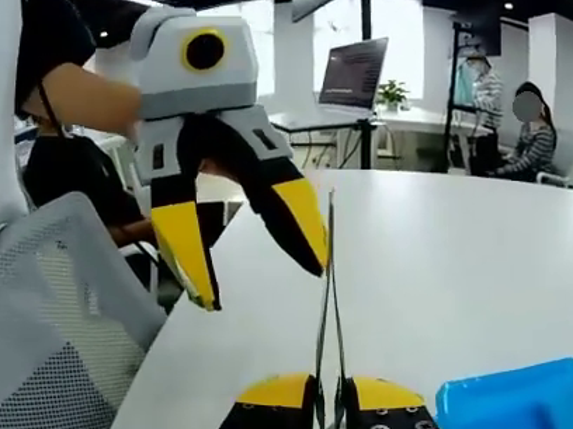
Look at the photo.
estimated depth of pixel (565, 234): 363 millimeters
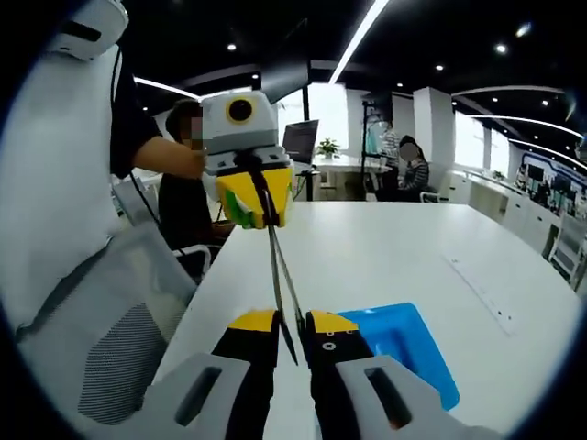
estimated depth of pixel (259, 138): 183 millimeters
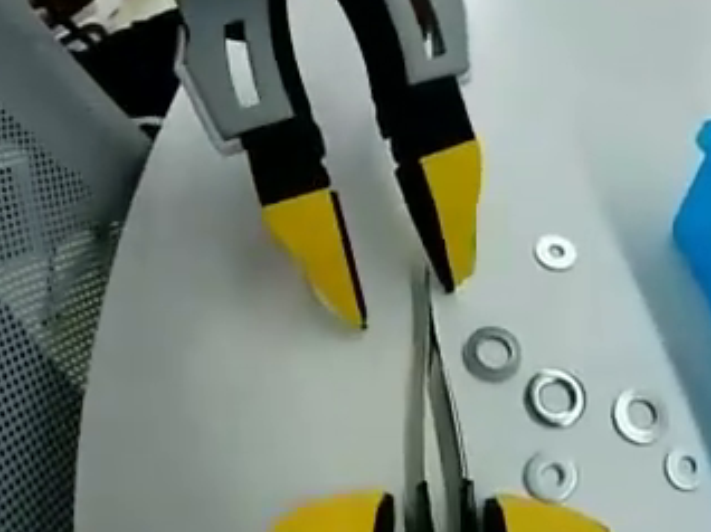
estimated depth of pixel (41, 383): 171 millimeters
